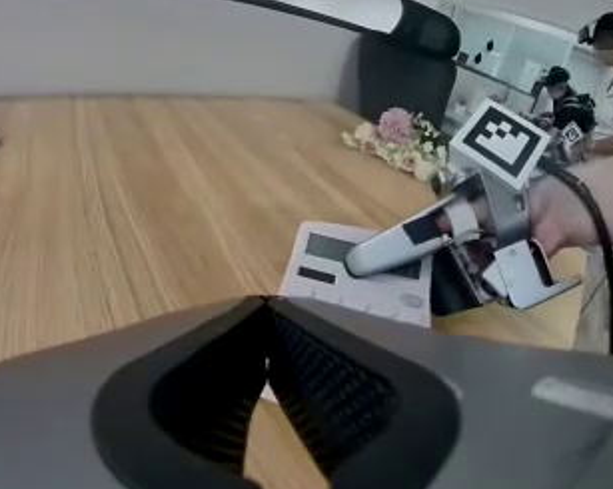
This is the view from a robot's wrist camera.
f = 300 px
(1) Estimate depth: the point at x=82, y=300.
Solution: It's 20.2 cm away.
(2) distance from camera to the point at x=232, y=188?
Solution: Looks like 37.7 cm.
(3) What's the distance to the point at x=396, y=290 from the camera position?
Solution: 25.1 cm from the camera.
